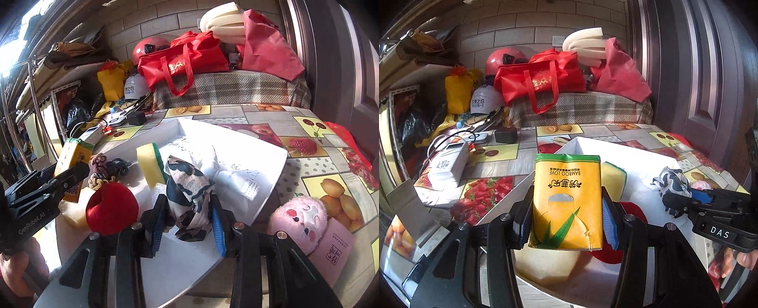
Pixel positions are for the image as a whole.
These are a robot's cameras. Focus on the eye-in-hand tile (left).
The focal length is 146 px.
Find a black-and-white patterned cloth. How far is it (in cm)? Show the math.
Location: (189, 189)
Endpoints: (166, 199), (209, 197)
Apparent size = sqrt((209 - 166)^2 + (199 - 197)^2) = 43 px
Real size ≈ 3.2 cm
Depth = focal length * real size / apparent size = 146 * 3.2 / 43 = 10.9 cm
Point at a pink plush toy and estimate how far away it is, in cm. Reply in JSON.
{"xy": [298, 220], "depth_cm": 9.5}
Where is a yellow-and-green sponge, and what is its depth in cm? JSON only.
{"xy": [150, 164], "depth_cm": 17.2}
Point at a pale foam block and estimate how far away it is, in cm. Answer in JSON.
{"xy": [73, 213], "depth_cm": 14.8}
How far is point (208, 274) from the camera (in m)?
0.108
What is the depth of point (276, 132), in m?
0.305
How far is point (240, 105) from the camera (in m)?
0.463
